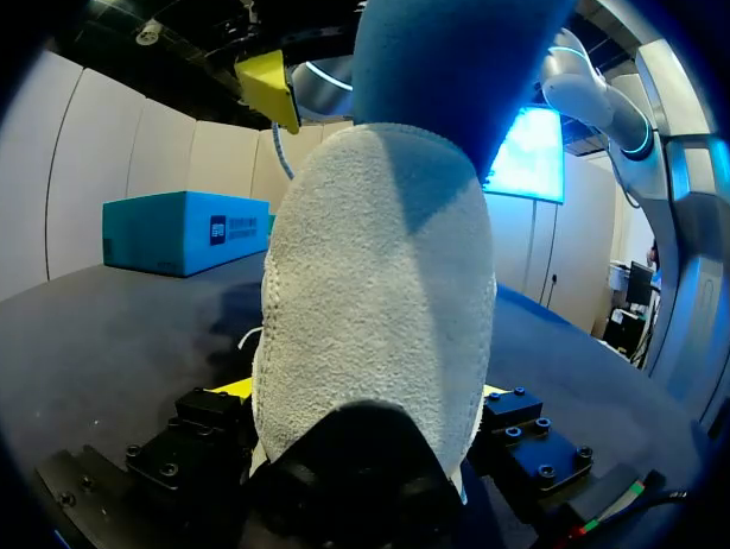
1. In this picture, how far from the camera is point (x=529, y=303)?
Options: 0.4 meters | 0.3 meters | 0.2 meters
0.4 meters
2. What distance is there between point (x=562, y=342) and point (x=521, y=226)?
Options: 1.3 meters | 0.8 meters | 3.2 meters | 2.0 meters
2.0 meters
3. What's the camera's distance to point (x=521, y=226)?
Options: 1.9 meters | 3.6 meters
1.9 meters
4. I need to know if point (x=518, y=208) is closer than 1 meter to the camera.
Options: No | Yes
No
